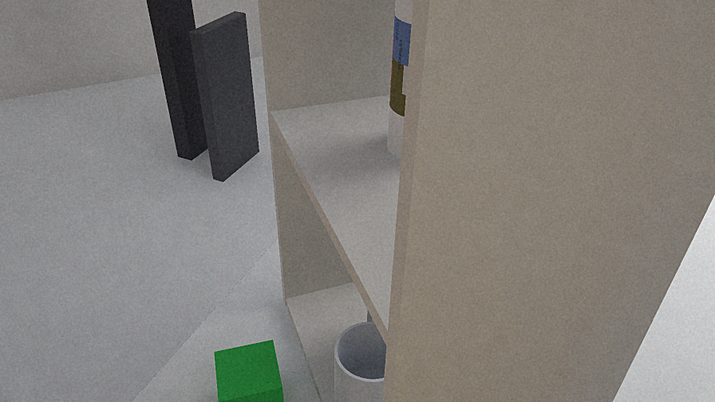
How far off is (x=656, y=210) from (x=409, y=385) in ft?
0.575

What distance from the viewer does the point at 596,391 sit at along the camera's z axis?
1.373 feet

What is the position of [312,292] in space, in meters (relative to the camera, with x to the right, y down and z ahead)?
(-0.058, 0.117, 0.691)

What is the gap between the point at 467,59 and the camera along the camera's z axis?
206mm

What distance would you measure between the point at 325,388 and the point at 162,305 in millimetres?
1094

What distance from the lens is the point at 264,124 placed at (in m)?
2.443

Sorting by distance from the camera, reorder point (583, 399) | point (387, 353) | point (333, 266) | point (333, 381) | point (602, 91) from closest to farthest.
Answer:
point (602, 91) → point (387, 353) → point (583, 399) → point (333, 381) → point (333, 266)

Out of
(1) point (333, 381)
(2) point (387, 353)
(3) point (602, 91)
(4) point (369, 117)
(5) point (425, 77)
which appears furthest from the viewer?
(1) point (333, 381)

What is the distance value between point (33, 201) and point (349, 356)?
1.792 metres

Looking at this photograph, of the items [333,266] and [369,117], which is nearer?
[369,117]

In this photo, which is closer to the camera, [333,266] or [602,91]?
[602,91]

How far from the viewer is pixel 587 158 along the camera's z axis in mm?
263

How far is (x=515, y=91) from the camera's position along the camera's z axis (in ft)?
0.733

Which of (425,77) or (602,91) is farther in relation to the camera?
(602,91)

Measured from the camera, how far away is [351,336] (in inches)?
21.69

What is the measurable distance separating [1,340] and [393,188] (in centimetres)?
144.2

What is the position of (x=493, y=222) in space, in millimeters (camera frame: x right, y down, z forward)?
(67, 11, 265)

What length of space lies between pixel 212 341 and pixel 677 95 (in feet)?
1.791

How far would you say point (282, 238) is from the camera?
24.58 inches

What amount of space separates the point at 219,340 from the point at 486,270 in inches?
17.52

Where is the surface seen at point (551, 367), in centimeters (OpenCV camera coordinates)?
(13.3, 11.4, 37.0)

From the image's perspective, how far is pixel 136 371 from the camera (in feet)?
4.431

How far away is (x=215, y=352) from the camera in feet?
1.809
